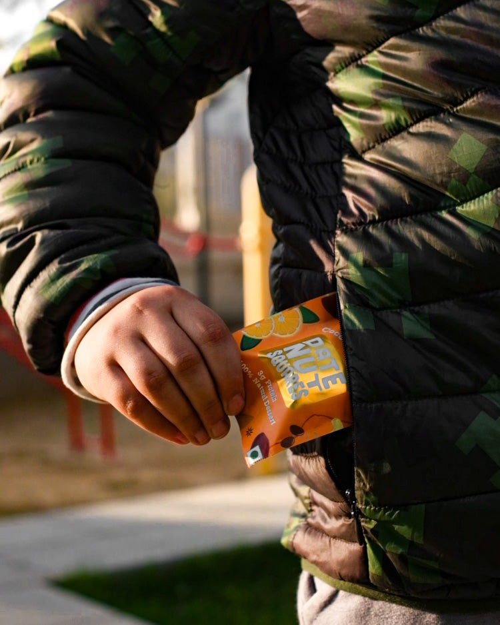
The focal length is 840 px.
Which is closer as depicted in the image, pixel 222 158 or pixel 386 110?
pixel 386 110

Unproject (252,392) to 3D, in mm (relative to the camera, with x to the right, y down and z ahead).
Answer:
(3, 90, 951)

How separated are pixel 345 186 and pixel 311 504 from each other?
421 millimetres

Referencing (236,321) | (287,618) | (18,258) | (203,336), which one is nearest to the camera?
(203,336)

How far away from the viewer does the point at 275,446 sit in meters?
0.92

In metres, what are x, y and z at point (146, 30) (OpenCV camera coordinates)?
(-0.14, -0.38, 1.12)

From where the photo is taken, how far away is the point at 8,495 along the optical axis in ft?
17.2

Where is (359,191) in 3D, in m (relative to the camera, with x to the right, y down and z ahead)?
(0.13, -0.15, 1.04)

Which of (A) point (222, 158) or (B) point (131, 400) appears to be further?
(A) point (222, 158)

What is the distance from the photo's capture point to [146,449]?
267 inches

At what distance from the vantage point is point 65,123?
1115 millimetres

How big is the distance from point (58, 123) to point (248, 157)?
1289 centimetres

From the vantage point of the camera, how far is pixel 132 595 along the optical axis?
10.3 ft

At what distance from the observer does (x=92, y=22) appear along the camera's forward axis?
1136mm

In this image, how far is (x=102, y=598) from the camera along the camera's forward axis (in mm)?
3049

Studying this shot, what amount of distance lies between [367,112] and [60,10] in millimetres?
463

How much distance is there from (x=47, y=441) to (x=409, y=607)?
6.57m

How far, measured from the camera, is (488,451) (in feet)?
3.10

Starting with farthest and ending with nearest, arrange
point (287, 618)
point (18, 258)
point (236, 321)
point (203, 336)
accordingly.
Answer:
point (236, 321) → point (287, 618) → point (18, 258) → point (203, 336)

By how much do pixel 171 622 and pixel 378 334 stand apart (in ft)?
7.18

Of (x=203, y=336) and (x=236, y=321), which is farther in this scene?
(x=236, y=321)

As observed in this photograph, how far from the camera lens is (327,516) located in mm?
1067

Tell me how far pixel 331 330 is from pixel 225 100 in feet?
41.0
